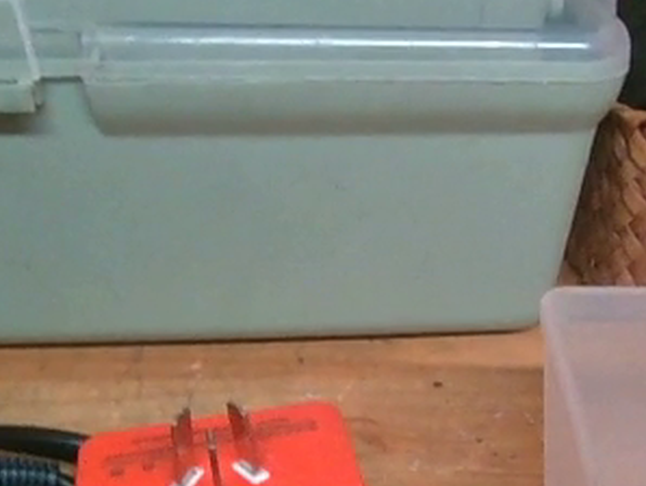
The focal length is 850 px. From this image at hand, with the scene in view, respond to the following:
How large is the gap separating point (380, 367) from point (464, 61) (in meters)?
0.116

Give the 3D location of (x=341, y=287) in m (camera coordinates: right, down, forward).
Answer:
(0.007, 0.016, 0.311)

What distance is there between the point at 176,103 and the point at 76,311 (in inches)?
3.70

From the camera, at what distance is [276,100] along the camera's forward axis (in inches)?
10.58

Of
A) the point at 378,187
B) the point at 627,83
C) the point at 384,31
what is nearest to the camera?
the point at 384,31

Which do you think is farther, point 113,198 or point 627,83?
point 627,83

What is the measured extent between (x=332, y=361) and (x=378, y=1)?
5.09 inches

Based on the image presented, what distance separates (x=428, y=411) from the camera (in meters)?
0.291

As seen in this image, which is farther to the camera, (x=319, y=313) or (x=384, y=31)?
(x=319, y=313)

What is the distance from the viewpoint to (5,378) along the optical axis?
1.050ft

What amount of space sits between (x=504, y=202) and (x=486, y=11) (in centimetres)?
6.3

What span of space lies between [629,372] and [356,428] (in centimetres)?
9.5

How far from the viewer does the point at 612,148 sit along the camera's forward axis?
0.317 meters

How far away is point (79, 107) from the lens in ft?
0.901

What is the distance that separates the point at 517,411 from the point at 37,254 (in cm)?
17.3

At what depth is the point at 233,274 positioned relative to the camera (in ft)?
1.013

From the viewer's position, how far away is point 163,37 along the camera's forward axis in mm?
267

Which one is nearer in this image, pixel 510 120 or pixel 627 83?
pixel 510 120

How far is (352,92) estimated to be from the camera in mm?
266

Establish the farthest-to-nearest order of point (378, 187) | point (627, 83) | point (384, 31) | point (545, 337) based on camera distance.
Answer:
point (627, 83)
point (378, 187)
point (384, 31)
point (545, 337)

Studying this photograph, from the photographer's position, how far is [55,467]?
0.800ft

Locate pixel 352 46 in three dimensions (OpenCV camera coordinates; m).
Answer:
(0.010, -0.058, 0.263)

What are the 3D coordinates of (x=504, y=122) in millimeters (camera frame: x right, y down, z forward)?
(58, -38, 272)
